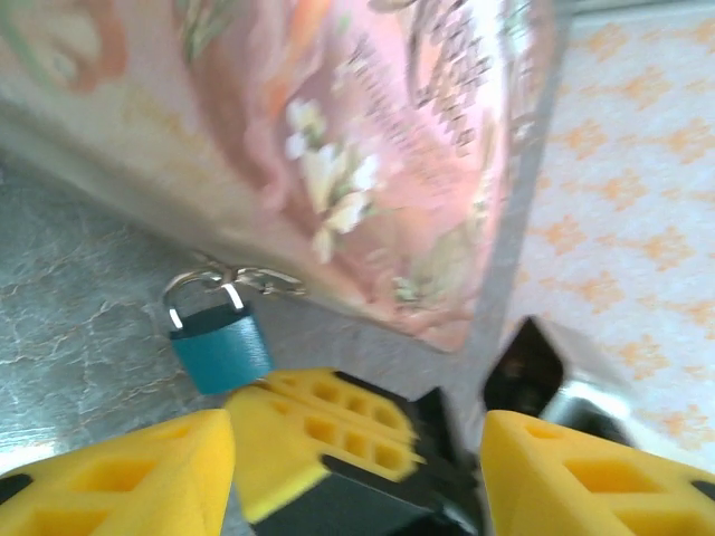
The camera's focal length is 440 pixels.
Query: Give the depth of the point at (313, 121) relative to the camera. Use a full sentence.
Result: The camera's distance to the point at (313, 121) comes out to 95 millimeters.
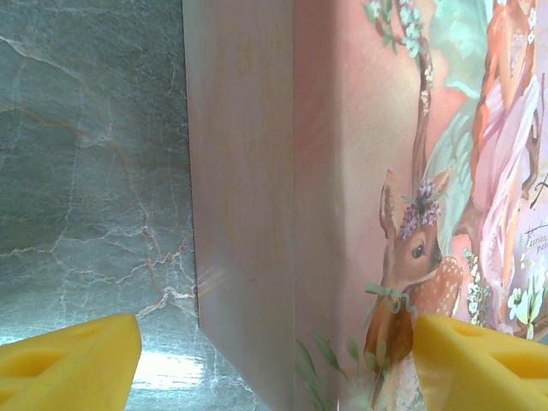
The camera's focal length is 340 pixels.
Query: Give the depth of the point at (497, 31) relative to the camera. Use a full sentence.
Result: The camera's distance to the point at (497, 31) comes out to 94 millimeters.
